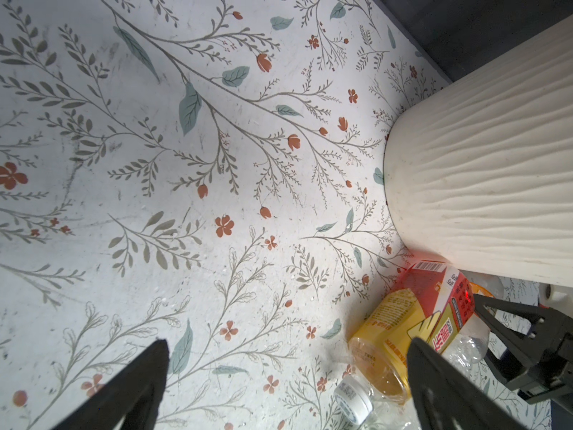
**Question:** What's the distance from my viewpoint to the amber red-labelled bottle at (x=407, y=317)? Roughly is fine. Write numbers in words.
**Answer:** nine inches

**Question:** What's the distance from my viewpoint to the point at (x=457, y=319)? Roughly is fine. Write numbers in words.
**Answer:** ten inches

**Question:** What's the distance from my viewpoint to the point at (x=441, y=328)? Roughly is fine. Write numbers in words.
**Answer:** nine inches

**Question:** What's the distance from my viewpoint to the point at (x=469, y=237)? Roughly is fine. Write numbers in words.
**Answer:** nine inches

**Question:** What's the distance from my viewpoint to the point at (x=122, y=144)? Roughly is fine. Write numbers in words.
**Answer:** seven inches

**Question:** What's the distance from my viewpoint to the point at (x=91, y=322)? Roughly is fine. Write numbers in words.
**Answer:** six inches

**Question:** Is the point at (x=531, y=230) less than 5.8 inches out from the lens?
**Answer:** no

**Question:** I'd like the distance from the camera to the point at (x=86, y=197). Roughly is fine. Write numbers in words.
**Answer:** six inches

